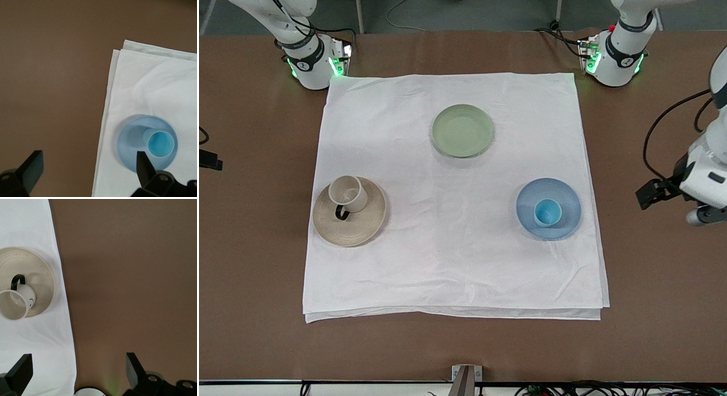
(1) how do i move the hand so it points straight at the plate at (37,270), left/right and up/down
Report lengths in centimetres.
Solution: Left by 14.8 cm, up by 10.6 cm
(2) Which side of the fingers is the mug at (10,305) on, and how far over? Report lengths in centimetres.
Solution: Left by 24.5 cm
